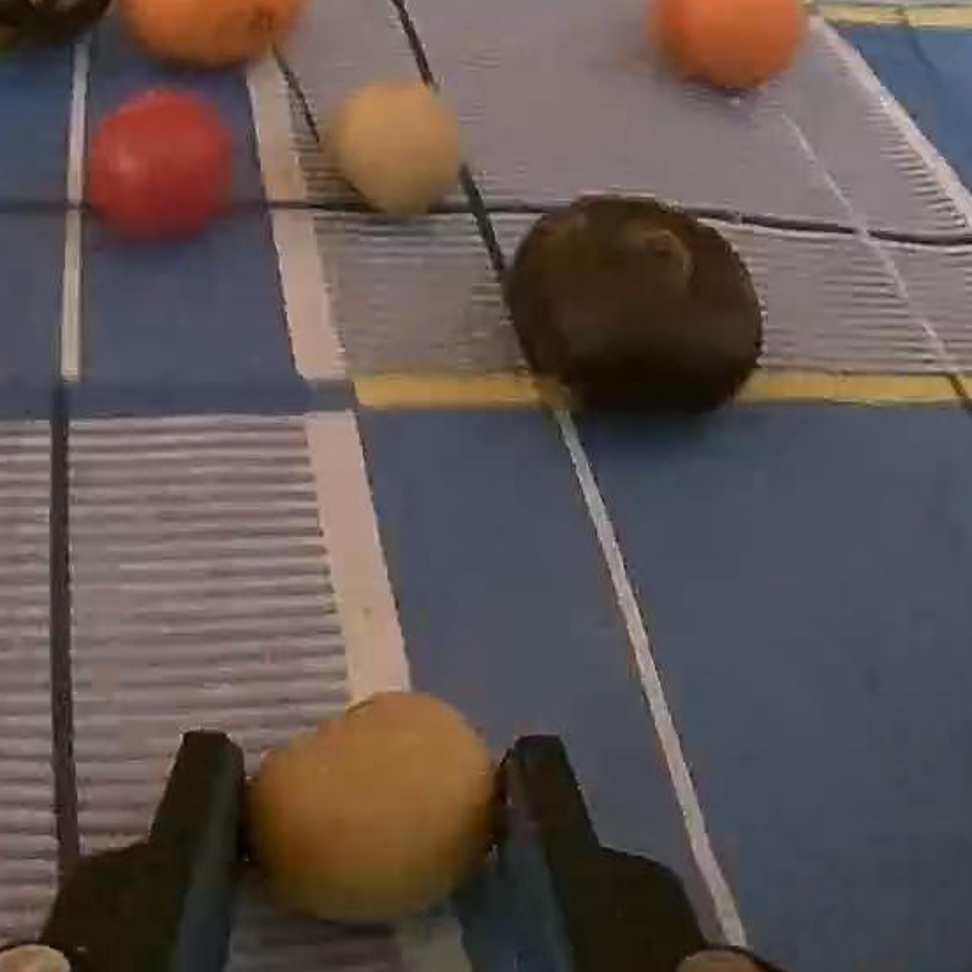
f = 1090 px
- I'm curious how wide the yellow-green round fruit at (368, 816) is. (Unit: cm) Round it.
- About 3 cm.
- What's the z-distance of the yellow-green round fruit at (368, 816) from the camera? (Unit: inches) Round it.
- Its depth is about 4 in.
